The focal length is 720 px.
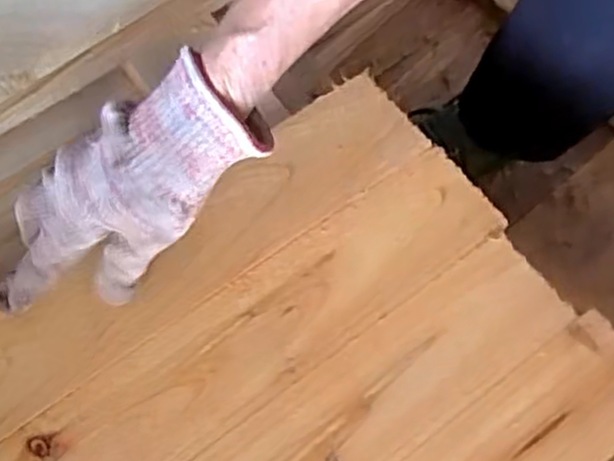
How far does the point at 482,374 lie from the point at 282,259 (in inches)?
5.40

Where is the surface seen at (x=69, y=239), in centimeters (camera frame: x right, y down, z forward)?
(-12.7, 0.5, 37.6)

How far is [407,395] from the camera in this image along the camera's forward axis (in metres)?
0.43

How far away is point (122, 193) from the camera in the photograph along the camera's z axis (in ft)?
1.16

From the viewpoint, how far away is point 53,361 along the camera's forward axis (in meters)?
0.40

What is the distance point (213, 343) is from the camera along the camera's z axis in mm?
422

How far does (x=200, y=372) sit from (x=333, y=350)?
0.08 metres

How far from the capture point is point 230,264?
17.56 inches

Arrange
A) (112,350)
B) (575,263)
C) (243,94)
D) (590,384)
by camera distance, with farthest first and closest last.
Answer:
1. (575,263)
2. (590,384)
3. (112,350)
4. (243,94)

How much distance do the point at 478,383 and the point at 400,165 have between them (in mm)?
154

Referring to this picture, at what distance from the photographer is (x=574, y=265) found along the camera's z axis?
0.80m

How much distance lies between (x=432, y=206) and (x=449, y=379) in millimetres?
119

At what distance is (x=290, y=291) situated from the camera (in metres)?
0.45

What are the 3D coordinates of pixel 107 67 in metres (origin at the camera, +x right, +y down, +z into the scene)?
(-0.142, -0.115, 0.513)

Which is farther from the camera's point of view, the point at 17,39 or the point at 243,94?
the point at 17,39

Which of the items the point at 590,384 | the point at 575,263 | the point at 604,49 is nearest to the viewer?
the point at 590,384

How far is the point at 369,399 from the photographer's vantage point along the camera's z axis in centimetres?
42.2

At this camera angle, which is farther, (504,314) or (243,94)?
(504,314)

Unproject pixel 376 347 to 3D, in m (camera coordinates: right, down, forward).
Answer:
(0.041, 0.071, 0.438)

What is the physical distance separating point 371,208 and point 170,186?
0.542ft

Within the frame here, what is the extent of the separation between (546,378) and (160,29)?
0.35 meters

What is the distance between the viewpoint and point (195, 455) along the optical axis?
38.9cm
